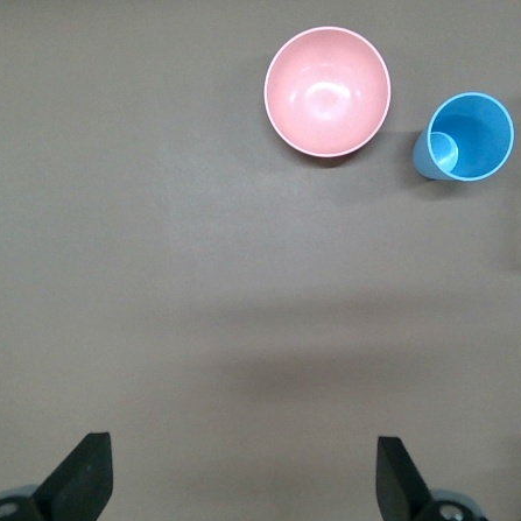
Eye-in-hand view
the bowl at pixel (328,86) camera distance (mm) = 520
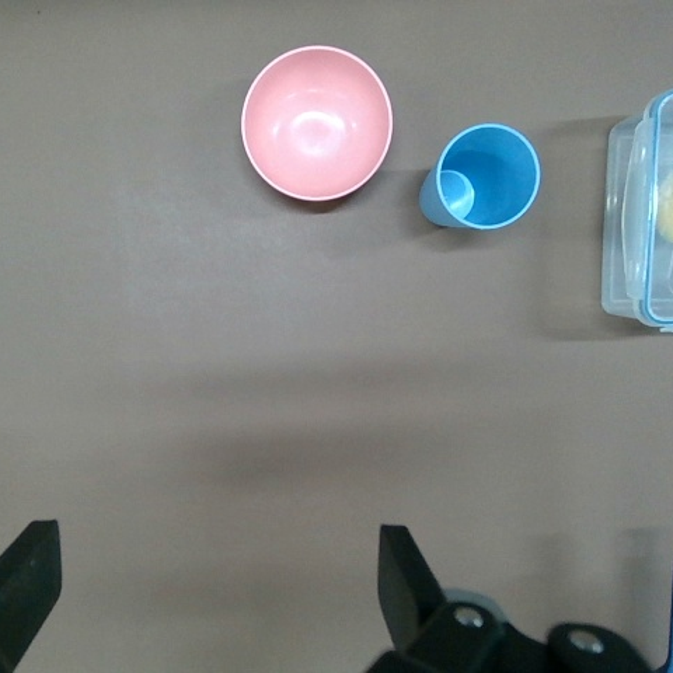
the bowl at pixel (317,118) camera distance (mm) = 524
